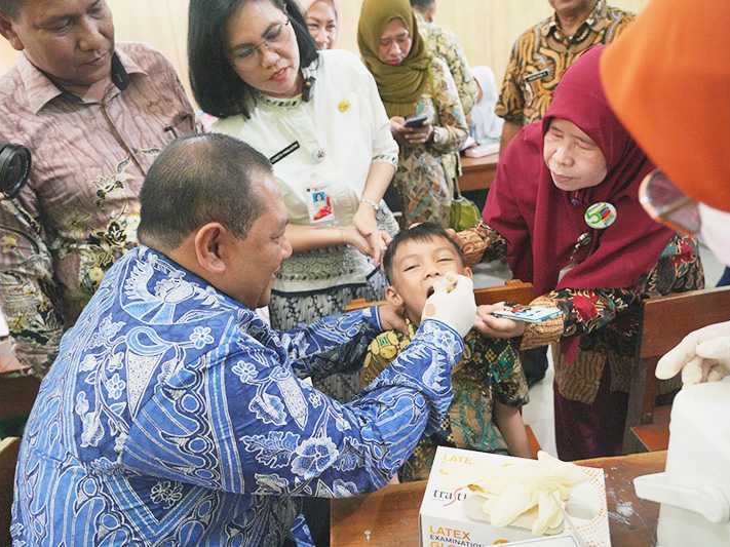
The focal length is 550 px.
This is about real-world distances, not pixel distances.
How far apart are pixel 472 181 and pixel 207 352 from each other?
3474 millimetres

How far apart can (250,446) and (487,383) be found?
0.88 meters

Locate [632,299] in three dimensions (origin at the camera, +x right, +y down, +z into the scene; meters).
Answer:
(0.74, 0.07, 1.52)

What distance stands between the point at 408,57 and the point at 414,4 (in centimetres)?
104

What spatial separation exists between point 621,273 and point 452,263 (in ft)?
1.45

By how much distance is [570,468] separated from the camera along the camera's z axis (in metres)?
0.97

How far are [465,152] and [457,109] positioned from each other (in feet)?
4.88

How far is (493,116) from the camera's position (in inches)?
186

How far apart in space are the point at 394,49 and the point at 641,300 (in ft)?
6.45

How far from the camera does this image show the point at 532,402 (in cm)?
286

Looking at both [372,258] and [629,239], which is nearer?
[629,239]

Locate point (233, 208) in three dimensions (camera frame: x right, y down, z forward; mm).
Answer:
(-250, -123, 1048)

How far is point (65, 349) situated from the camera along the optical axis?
1161mm

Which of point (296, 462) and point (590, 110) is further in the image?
point (590, 110)

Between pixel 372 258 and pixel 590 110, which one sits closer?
pixel 590 110

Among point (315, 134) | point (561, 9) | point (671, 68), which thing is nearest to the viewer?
point (671, 68)

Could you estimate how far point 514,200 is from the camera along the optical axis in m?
1.82

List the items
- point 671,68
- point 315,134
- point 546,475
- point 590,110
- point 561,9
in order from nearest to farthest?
point 671,68 → point 546,475 → point 590,110 → point 315,134 → point 561,9

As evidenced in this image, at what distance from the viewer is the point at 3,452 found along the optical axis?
1199 millimetres

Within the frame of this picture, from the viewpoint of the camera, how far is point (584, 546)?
2.80 ft

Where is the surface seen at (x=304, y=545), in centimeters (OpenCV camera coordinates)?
(-14, 62, 126)

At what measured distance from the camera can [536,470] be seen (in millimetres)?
944

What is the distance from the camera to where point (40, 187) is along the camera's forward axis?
1.53 meters
